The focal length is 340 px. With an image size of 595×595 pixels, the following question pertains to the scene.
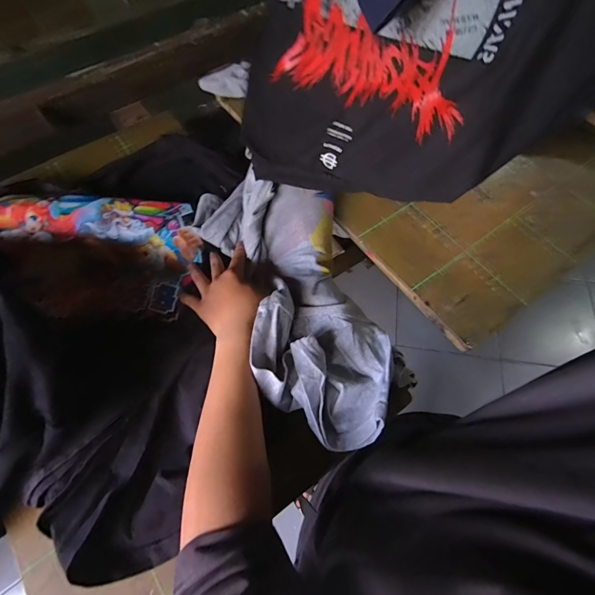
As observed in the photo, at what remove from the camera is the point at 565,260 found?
1.454ft

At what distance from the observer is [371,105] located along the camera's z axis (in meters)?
0.36

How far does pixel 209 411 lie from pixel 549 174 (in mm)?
573

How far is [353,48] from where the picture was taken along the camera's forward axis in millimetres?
363

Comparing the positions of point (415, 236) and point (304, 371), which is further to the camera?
point (415, 236)

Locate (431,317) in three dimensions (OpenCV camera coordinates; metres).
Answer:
(0.165, 0.024, 0.421)

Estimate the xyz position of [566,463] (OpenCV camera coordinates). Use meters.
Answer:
(0.147, 0.091, 0.187)

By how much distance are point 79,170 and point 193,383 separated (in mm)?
389

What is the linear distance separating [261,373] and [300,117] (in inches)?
12.14

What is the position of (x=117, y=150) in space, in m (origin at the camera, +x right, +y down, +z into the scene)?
(-0.283, -0.231, 0.540)

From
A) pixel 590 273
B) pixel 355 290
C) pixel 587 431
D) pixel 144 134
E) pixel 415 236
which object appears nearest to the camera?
pixel 587 431

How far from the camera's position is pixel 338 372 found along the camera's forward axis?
0.36 m

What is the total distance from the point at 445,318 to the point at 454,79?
9.76 inches

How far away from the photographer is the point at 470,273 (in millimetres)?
439

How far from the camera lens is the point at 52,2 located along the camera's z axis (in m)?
0.76

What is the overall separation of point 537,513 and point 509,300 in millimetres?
299

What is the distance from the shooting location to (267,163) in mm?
435

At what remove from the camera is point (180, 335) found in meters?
0.40

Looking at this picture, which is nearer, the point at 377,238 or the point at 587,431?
the point at 587,431

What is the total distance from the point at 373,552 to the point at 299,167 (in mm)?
386

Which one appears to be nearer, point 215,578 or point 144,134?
point 215,578

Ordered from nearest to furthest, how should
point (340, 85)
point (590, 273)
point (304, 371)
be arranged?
1. point (304, 371)
2. point (340, 85)
3. point (590, 273)

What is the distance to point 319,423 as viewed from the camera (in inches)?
12.84
